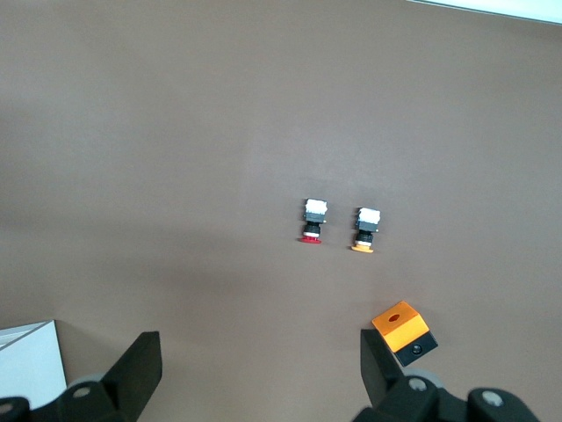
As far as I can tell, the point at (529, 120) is 61.5 cm from the camera.
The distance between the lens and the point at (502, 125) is 61.5 cm.
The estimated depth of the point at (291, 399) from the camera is 63.9 cm.
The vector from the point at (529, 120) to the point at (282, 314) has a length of 57.6 cm.
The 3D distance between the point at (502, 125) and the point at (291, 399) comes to 64.3 cm.
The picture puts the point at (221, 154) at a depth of 61.0 cm.
